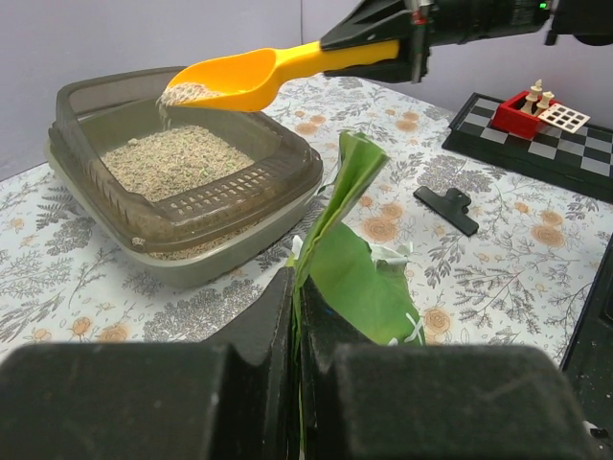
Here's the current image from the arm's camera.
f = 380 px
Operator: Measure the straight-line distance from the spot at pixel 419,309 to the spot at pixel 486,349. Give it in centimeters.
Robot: 39.5 centimeters
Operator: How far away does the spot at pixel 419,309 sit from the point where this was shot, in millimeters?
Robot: 405 millimeters
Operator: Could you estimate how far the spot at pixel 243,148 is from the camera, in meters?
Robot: 0.584 meters
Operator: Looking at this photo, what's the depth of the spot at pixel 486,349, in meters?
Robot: 0.034 meters
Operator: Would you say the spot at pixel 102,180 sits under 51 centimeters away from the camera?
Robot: yes
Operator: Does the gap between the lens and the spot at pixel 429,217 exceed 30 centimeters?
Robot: yes
